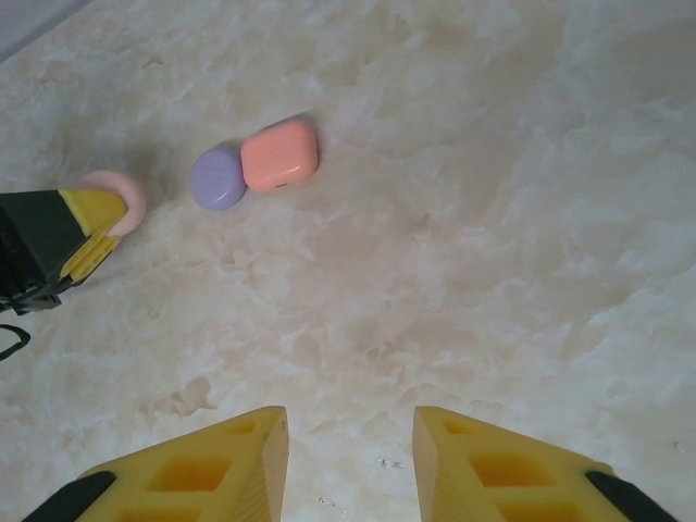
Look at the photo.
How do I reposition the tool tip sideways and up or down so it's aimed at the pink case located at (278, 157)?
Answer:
Jog 4.9 centimeters left and 0.9 centimeters up.
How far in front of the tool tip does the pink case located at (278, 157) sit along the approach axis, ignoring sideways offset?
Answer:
Still 23.9 centimeters.
